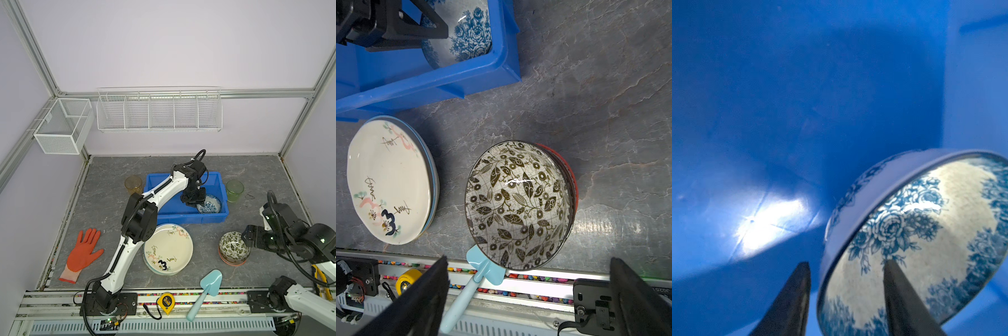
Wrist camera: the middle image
I need to move sideways to line up with the scoop at (481, 270), and the move is 8 centimeters to the left.
In the tool frame, the up-or-down offset from the tool line to the scoop at (481, 270) is 20 centimeters down.
The left/right gap between the gripper fingers and the green-leaf bowl at (519, 203) measures 1 centimeter to the left.
For the fingertips to be even with the scoop at (481, 270), the arm must advance 14 centimeters.
Moving straight along its axis, the tool tip reaches the level of the green-leaf bowl at (519, 203) after 12 centimeters.
